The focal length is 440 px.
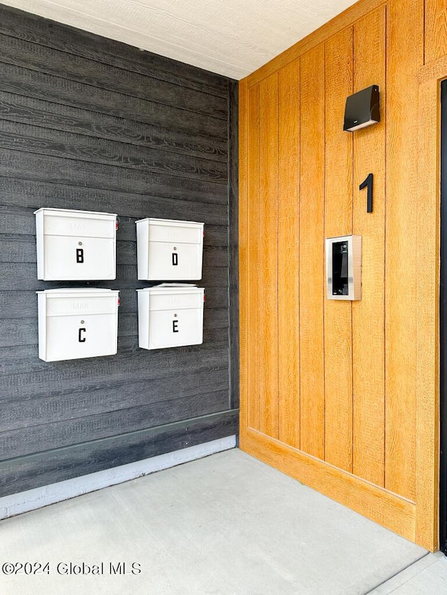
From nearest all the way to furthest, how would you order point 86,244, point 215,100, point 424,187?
point 424,187, point 86,244, point 215,100

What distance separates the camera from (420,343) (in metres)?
1.91

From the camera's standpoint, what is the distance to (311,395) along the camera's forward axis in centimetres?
249

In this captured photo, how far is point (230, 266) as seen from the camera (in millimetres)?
2979

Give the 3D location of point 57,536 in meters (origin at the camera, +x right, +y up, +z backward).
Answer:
(-0.77, -1.10, -2.01)

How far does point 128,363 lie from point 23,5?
6.34ft

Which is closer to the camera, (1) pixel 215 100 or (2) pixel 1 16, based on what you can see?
(2) pixel 1 16

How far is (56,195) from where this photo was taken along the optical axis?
2.31 metres

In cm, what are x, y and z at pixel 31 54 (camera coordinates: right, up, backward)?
(-98, 124, -222)

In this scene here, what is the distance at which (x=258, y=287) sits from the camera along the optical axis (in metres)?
2.88

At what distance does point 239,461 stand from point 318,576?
1120 mm

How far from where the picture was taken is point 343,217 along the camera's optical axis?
7.44 ft

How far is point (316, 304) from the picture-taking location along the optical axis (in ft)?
8.02

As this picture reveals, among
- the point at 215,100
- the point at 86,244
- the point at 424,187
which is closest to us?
the point at 424,187

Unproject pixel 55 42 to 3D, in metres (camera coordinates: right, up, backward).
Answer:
(-0.88, 1.34, -2.28)

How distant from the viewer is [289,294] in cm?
263

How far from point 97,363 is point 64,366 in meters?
0.18

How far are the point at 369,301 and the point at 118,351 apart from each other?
1.42m

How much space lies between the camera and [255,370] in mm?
2910

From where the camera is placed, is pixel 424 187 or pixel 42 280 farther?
pixel 42 280

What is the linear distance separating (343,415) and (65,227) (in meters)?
1.73

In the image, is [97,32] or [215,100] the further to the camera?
[215,100]

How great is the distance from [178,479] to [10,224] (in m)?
1.69
